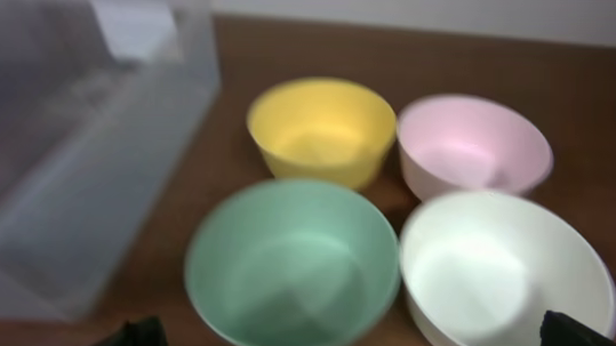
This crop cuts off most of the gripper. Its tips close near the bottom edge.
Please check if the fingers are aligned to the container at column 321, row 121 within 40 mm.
yes
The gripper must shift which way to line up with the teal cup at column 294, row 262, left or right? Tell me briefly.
The teal cup at column 294, row 262? left.
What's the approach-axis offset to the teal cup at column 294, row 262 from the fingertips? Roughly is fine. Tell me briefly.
148 mm more.
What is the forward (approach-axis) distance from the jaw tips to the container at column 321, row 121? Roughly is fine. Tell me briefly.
Around 289 mm to go.
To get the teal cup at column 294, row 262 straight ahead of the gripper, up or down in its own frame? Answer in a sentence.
Go down.
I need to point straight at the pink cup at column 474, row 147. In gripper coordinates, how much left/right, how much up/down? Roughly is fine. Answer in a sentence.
The gripper should go 122 mm to the right and 31 mm down.
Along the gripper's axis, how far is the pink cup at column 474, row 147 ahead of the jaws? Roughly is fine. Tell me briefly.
About 272 mm along the axis.
